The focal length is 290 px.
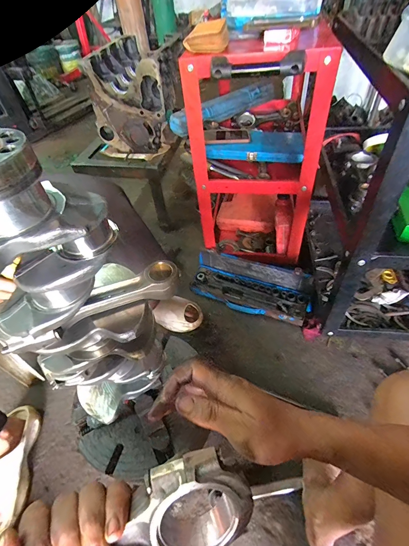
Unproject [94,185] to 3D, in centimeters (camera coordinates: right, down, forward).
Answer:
(-27.0, -21.5, 70.7)

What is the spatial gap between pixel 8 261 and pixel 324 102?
73.6 centimetres

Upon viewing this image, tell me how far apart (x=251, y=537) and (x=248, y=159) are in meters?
1.003

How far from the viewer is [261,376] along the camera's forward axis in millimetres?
879

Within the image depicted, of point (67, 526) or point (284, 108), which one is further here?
point (284, 108)

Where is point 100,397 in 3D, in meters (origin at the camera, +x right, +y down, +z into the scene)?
(-0.177, 0.213, 0.493)

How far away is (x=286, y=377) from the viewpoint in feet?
2.855

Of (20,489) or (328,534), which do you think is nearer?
(328,534)

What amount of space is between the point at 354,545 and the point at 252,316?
60.2 centimetres

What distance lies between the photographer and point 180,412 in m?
0.258

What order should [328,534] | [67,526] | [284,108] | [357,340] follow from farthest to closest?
[284,108] > [357,340] > [328,534] > [67,526]

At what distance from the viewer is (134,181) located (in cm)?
122.6

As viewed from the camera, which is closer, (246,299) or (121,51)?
(246,299)

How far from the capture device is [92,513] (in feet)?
0.639

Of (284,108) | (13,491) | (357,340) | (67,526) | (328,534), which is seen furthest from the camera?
(284,108)

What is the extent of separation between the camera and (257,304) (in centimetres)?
102.2

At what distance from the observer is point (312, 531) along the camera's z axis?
59.1 cm

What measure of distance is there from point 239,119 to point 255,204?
0.349 m

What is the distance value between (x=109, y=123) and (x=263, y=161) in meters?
0.654

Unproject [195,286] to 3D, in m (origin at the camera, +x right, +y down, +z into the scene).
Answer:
(-0.034, 0.051, 1.087)

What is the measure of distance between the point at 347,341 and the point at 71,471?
876mm

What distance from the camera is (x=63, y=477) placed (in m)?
0.744

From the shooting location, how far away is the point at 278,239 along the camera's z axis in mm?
1045
